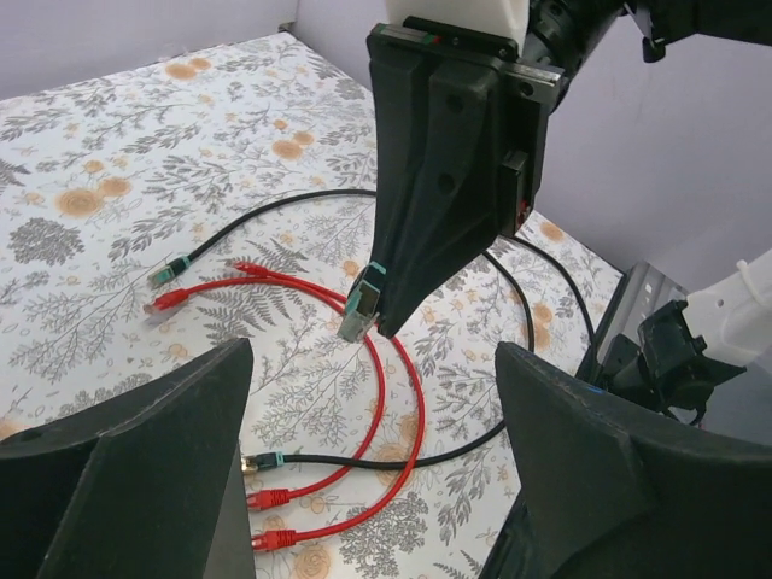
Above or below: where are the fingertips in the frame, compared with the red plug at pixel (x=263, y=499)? above
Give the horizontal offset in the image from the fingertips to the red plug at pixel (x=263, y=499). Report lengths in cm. left 8.4 cm
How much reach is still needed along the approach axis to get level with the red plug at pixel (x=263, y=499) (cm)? 2.6 cm
